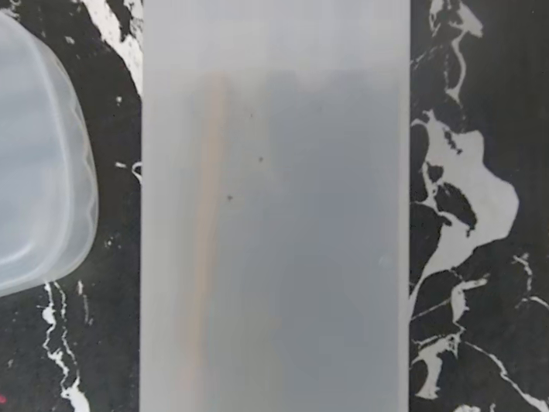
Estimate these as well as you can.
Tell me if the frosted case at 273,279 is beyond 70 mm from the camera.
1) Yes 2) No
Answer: 1
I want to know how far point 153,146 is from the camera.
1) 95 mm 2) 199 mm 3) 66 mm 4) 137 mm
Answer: 4
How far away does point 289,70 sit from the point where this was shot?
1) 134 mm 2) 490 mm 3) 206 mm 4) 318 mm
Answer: 1
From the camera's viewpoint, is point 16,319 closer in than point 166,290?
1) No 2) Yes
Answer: 1
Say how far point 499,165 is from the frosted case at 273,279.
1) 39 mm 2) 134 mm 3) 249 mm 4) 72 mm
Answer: 4
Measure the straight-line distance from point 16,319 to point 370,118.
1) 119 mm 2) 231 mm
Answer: 1
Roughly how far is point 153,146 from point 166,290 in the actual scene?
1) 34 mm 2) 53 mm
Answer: 1
